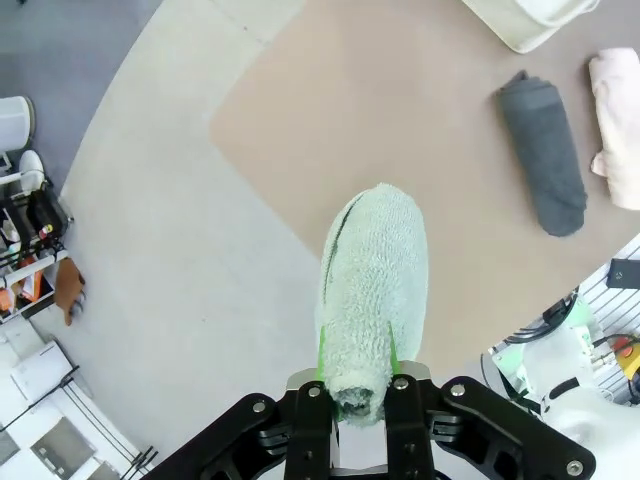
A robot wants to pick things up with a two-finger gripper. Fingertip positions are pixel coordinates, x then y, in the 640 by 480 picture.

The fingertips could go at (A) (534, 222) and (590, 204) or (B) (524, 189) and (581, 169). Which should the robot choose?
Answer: B

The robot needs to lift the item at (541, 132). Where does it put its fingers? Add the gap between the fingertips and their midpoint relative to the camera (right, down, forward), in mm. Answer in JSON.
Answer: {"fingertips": [[518, 168], [577, 148]], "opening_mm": 90, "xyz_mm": [295, -110, 391]}

